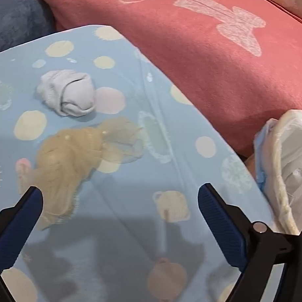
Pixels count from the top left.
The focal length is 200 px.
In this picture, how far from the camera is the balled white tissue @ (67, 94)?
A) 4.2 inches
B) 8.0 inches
B

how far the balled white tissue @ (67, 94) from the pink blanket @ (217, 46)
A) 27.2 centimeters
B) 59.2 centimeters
A

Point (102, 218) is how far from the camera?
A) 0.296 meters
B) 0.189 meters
B

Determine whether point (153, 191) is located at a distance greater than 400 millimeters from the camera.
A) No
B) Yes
A

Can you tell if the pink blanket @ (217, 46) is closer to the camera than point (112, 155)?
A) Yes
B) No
B

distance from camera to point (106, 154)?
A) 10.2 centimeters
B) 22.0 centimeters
B

